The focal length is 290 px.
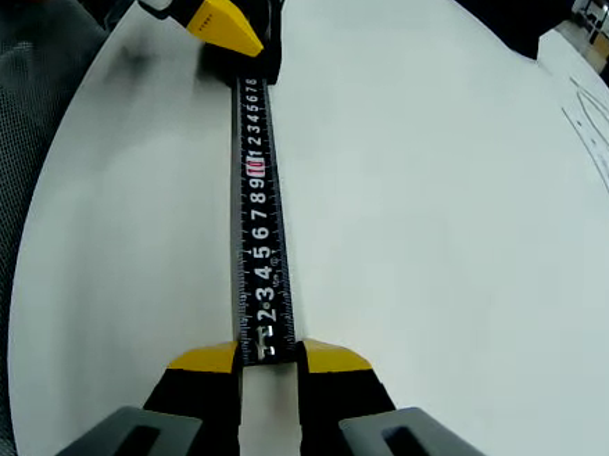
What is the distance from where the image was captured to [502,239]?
166 millimetres

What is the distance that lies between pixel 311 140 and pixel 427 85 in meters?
0.135

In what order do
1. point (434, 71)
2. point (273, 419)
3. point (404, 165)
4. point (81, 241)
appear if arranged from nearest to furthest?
point (273, 419) < point (81, 241) < point (404, 165) < point (434, 71)

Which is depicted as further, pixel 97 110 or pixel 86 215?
pixel 97 110

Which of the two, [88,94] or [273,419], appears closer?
[273,419]

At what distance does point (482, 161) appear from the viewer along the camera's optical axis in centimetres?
19.3

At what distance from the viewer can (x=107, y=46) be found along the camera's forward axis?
0.226m

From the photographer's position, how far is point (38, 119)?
165 millimetres

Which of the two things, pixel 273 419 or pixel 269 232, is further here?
pixel 269 232

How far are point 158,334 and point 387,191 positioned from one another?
0.486 ft

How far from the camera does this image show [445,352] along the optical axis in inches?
5.29

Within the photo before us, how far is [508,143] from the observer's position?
20.7 cm

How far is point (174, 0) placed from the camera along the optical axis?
0.410 ft

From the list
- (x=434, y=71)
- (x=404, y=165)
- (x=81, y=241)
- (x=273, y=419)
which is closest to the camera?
(x=273, y=419)

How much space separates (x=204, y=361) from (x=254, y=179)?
98mm

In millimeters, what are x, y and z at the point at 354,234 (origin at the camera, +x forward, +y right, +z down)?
(157, 27, 4)

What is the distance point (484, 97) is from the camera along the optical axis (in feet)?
0.760

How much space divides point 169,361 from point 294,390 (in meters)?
0.060

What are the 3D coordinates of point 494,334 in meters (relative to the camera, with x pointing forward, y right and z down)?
(0.139, 0.114, 0.064)

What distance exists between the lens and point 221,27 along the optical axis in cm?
14.4

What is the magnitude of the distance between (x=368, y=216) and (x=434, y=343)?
0.079 m

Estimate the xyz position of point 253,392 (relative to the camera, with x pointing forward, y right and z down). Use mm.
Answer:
(119, -21, 77)
